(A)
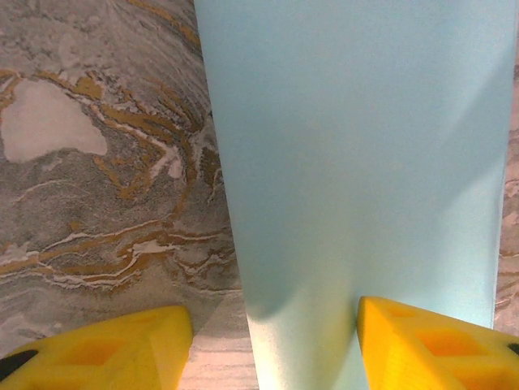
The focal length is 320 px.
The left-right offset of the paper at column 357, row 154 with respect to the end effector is 25 millimeters to the right.
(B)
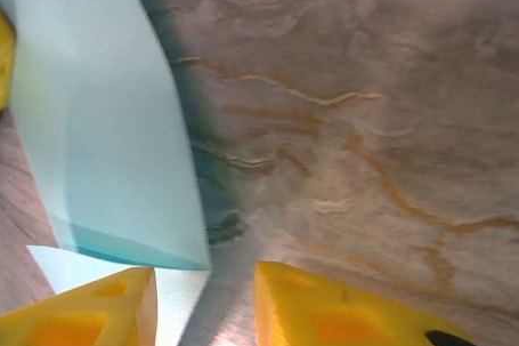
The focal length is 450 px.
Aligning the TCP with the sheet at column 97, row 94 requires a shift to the left.
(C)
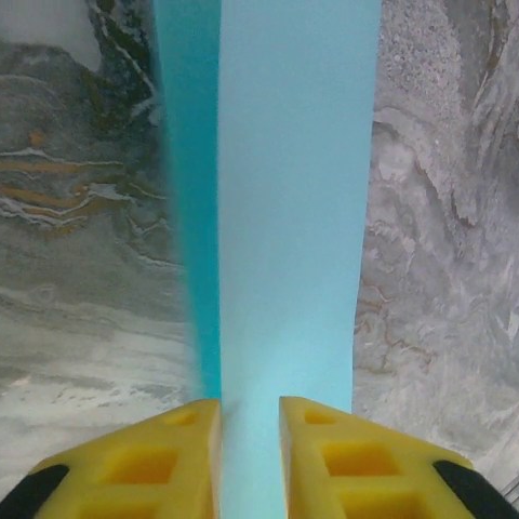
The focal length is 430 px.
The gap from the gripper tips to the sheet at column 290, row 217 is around 67 millimeters.
